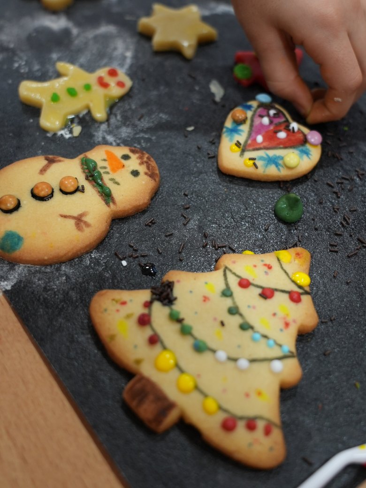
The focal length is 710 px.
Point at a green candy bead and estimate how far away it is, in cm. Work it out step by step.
Position in the image: (289, 208)
Edge pixels: (289, 193), (289, 222)
Apparent size = 222 − 193 = 29 px
True size ≈ 1.3 cm
Depth = focal length × true size / apparent size = 710 × 1.3 / 29 = 31.8 cm
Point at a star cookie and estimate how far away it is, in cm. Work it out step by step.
Position in the image: (176, 29)
Edge pixels: (138, 23), (217, 36)
Apparent size = √((217 − 138)² + (36 − 23)²) = 80 px
True size ≈ 4.3 cm
Depth = focal length × true size / apparent size = 710 × 4.3 / 80 = 38.2 cm
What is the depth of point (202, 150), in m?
0.341
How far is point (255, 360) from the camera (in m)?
0.275
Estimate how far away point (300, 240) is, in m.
0.317
